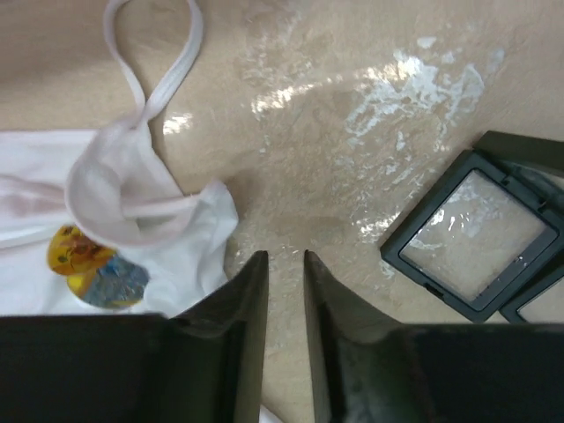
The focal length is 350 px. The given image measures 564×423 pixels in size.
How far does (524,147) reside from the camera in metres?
0.13

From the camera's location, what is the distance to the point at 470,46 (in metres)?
0.16

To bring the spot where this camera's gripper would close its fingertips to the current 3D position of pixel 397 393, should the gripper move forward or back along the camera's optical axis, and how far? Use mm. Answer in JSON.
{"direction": "back", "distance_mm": 106}

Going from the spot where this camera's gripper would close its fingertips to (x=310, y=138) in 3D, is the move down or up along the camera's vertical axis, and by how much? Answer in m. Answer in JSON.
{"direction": "up", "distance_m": 0.057}

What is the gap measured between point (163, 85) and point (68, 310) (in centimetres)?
14.8

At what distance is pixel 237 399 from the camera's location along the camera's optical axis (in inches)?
3.12

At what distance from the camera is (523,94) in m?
0.16

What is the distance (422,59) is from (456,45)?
0.052 feet

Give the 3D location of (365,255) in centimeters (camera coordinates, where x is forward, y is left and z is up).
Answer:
(19.1, -4.2, -2.1)

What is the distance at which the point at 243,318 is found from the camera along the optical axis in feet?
0.28

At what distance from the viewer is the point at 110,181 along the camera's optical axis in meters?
0.18

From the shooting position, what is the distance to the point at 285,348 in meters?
0.21

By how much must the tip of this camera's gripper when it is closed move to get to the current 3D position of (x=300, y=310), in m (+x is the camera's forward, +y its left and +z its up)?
(0.054, -0.008, -0.037)

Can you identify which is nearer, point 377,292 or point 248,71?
point 248,71

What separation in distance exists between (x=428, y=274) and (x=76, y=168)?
0.19 meters

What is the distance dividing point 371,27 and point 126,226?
0.16 meters

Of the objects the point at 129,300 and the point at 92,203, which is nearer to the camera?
the point at 92,203

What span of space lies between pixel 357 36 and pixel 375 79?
2.1 cm

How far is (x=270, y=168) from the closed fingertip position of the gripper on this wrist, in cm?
5.4

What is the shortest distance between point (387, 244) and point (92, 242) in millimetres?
159

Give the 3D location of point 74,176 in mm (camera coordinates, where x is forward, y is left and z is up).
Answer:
(175, 110, 21)

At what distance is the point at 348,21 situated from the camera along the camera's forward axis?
0.16 meters

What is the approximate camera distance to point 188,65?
0.17m

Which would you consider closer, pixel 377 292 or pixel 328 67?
pixel 328 67

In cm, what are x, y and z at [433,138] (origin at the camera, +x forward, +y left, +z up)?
(17.1, -7.1, 3.9)
